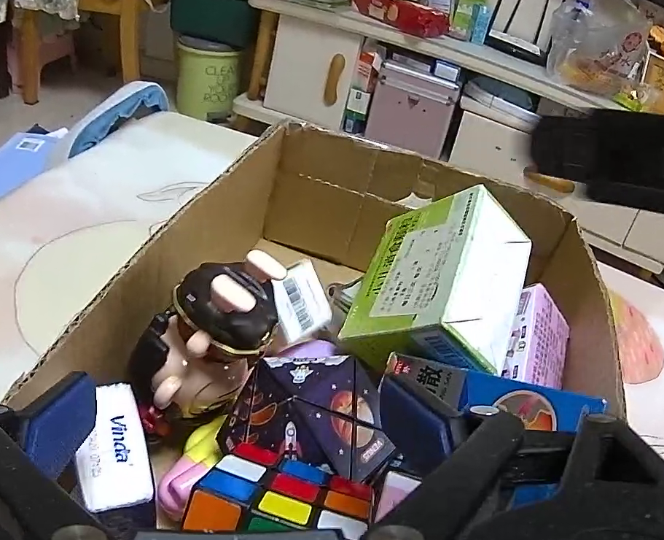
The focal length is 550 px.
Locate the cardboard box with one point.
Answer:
(199, 255)

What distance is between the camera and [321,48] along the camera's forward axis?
4.216 feet

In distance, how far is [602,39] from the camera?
1124 millimetres

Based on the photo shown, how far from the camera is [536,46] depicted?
1.354 metres

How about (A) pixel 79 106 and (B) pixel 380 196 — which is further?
(A) pixel 79 106

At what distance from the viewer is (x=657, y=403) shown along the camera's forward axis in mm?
368

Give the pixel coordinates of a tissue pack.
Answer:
(122,456)

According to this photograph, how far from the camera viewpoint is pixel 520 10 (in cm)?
134.2

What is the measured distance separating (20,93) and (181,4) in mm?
551

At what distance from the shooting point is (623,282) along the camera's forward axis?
0.501 meters

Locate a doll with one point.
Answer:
(213, 343)

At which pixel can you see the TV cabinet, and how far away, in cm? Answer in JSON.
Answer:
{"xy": [476, 80], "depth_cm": 129.0}

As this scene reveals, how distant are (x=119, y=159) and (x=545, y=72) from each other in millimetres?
1144

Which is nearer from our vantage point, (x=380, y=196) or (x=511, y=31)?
(x=380, y=196)

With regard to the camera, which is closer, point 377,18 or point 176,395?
point 176,395

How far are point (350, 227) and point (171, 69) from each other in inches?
54.37

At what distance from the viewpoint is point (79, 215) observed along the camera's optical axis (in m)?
0.394

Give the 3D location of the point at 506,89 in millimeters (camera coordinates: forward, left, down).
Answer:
(1275, -452, -442)

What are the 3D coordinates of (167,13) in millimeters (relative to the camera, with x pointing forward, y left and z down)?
(1427, 462, -755)

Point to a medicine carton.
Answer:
(447, 284)

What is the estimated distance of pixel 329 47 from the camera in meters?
1.279

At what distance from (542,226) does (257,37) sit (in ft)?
3.858
